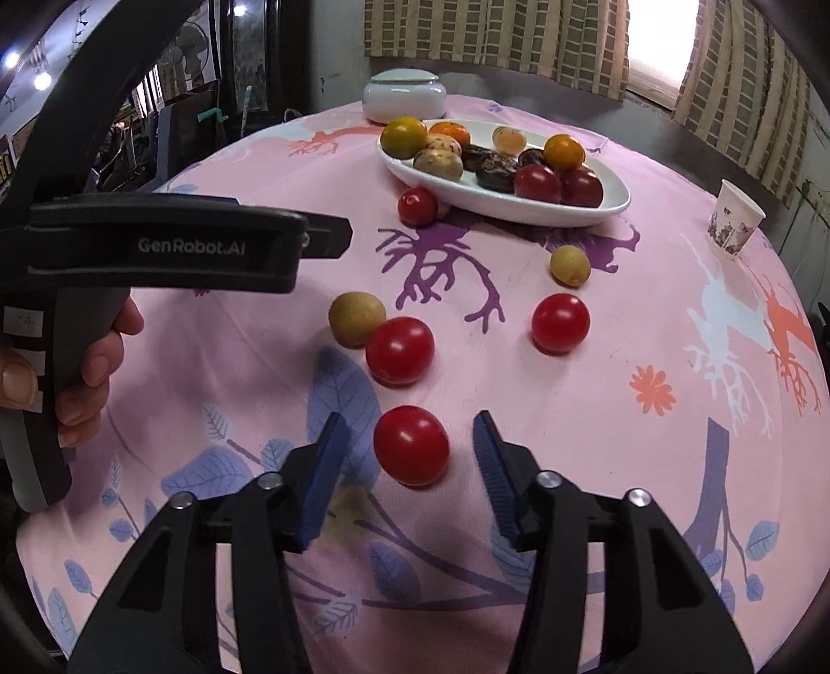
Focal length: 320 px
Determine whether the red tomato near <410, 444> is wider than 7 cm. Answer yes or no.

No.

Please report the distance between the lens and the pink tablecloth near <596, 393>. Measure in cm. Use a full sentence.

In this image, the depth of the pink tablecloth near <596, 393> is roughly 14.1 cm.

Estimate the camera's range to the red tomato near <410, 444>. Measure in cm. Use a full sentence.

From the lens, the red tomato near <410, 444> is about 10.6 cm away.

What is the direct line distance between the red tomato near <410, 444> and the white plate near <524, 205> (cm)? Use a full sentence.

Between the red tomato near <410, 444> and the white plate near <524, 205>, the distance is 16.5 cm.

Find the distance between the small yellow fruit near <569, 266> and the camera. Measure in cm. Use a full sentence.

The camera is separated from the small yellow fruit near <569, 266> by 17.7 cm.

